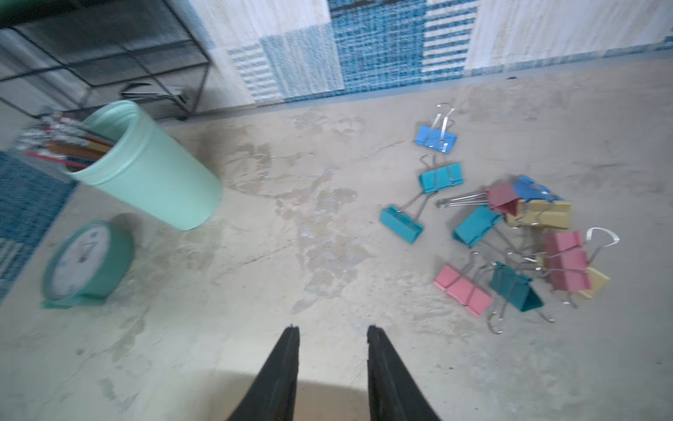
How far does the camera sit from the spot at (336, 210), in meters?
0.343

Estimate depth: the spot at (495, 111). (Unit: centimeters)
35.1

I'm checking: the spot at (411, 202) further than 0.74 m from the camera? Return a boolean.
false

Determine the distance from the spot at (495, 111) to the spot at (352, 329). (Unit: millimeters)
351

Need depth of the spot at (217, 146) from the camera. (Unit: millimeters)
471

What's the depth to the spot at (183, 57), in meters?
0.441

